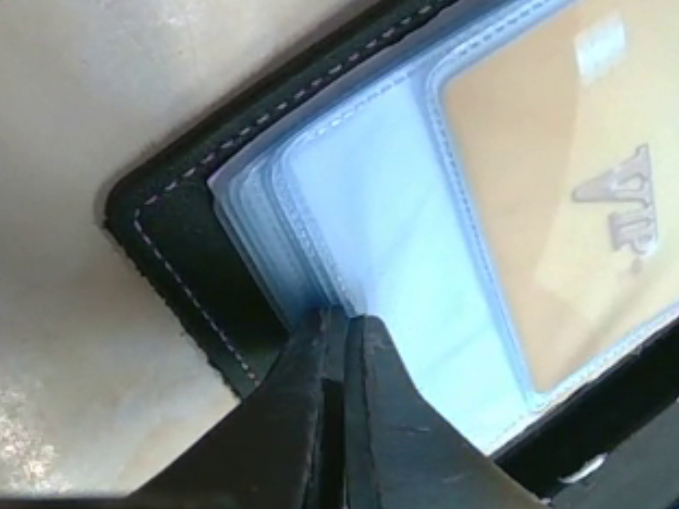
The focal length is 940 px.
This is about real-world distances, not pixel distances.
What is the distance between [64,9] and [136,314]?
0.046 meters

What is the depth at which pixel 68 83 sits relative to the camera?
109 millimetres

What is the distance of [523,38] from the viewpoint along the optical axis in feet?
0.432

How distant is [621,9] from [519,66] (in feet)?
0.061

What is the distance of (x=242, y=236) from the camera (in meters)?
0.128

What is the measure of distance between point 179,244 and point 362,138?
0.029 metres

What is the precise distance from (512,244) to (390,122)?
38mm

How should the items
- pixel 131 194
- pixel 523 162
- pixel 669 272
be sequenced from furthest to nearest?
pixel 669 272, pixel 523 162, pixel 131 194

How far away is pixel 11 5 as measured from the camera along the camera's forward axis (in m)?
0.100

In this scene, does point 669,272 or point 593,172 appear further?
point 669,272

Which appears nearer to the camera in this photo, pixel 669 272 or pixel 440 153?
pixel 440 153

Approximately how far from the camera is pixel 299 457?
0.088 m

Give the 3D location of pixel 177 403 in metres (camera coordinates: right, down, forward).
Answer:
(-0.025, 0.023, 0.147)

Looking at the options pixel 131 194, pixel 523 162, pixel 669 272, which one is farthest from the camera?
pixel 669 272

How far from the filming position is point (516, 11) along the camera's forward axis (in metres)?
0.129

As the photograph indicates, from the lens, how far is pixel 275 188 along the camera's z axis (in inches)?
4.92

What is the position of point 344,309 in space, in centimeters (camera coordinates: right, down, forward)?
(0.1, 0.8, 14.3)

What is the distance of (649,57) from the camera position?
146 mm

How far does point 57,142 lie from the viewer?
11.2 cm

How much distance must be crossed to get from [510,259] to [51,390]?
0.076 m

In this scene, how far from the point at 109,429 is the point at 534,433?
0.132 m

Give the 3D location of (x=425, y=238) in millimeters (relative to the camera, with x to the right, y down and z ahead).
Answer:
(13, -3, 146)

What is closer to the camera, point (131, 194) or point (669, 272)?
point (131, 194)
